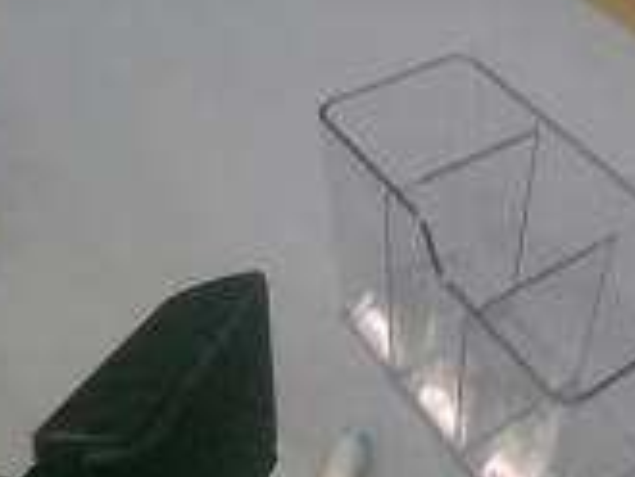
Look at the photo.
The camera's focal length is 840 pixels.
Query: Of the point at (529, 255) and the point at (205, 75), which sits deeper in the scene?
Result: the point at (205, 75)
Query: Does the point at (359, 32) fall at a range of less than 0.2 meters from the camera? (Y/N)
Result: N
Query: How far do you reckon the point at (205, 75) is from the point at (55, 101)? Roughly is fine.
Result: Close to 0.08 meters.
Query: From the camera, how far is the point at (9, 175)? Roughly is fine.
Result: Roughly 0.42 meters from the viewpoint.
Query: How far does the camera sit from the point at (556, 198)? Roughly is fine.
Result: Estimated at 0.27 meters.
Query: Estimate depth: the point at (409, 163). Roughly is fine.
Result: Roughly 0.30 meters.
